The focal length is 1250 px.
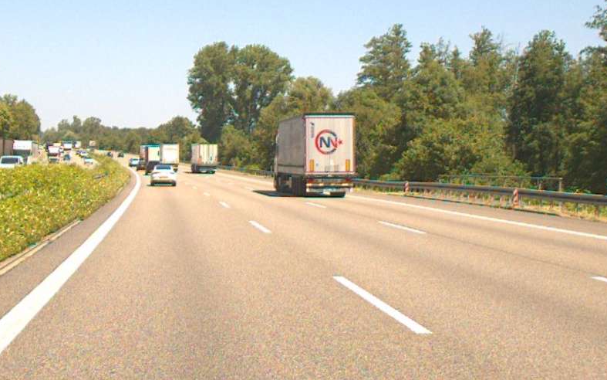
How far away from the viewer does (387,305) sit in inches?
550

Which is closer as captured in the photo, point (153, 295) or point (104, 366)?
point (104, 366)

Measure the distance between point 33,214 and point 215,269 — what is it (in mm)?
8223

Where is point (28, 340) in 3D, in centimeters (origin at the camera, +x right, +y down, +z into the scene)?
(-241, 126, 1083)

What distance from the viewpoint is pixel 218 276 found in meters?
17.5

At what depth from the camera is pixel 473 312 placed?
44.0 ft

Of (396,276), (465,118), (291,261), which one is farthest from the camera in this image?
(465,118)

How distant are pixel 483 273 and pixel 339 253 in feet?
14.0

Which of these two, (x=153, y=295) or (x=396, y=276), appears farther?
(x=396, y=276)

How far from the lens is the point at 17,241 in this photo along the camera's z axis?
21.4 metres

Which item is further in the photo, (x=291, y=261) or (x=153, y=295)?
(x=291, y=261)

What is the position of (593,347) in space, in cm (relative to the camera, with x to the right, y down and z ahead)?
(246, 128, 1087)

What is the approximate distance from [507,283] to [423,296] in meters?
2.17

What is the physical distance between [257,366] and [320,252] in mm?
12723

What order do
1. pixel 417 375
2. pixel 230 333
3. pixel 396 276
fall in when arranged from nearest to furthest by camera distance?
pixel 417 375, pixel 230 333, pixel 396 276

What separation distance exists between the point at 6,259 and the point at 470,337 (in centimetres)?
1056

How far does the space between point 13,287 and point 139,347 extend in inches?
214

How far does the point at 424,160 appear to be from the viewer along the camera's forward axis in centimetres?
7938

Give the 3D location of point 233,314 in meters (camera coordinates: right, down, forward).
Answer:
(-0.73, 1.23, 12.91)

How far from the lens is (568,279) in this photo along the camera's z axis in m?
17.5

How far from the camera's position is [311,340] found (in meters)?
11.0

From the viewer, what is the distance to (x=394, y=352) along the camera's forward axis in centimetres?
1044

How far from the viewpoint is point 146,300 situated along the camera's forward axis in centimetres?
1419
